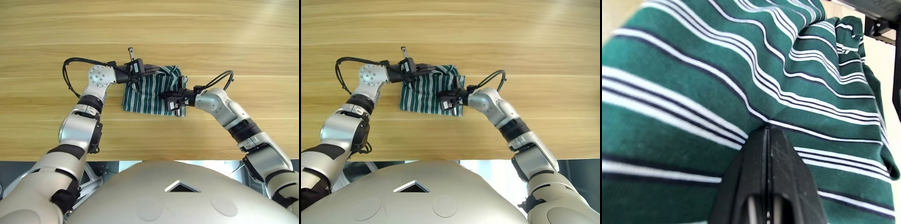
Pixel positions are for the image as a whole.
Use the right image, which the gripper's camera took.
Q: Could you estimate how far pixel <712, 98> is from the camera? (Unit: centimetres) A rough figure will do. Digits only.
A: 7
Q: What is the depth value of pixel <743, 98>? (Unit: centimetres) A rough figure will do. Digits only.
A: 8
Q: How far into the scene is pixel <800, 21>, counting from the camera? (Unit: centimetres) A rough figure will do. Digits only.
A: 12
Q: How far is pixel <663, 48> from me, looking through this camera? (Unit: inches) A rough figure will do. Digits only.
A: 3
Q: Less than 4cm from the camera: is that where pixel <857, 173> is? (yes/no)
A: no
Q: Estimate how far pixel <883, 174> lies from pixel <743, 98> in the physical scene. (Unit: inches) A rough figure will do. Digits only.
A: 4
